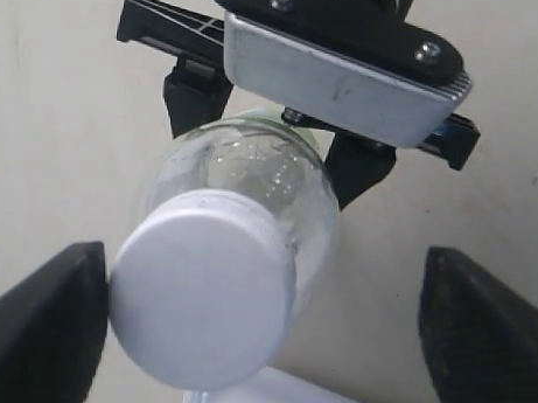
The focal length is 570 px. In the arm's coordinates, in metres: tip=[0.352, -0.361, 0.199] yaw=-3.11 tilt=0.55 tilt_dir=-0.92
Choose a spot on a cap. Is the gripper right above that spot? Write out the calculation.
Cap: pixel (202, 289)
Spot straight below the gripper: (271, 287)
Offset right in the image ≈ -0.012 m
Offset up in the image ≈ 0.000 m
Image right, in the arm's axes = (cos(yaw), sin(yaw)) = (cos(-3.11), sin(-3.11)) = (-1.000, -0.032)
Image up, in the arm's axes = (-sin(yaw), cos(yaw)) = (0.032, -1.000)
Move = offset right × image right + offset up × image up = -0.012 × (-1.000, -0.032) + 0.000 × (0.032, -1.000) = (0.012, 0.000) m
Target = tip + move = (0.352, -0.361) + (0.012, 0.000) = (0.364, -0.361) m
Distance to move = √(0.012² + 0.000²) = 0.012 m
Lined up (within 0.02 m)? 0.012 < 0.02, so yes
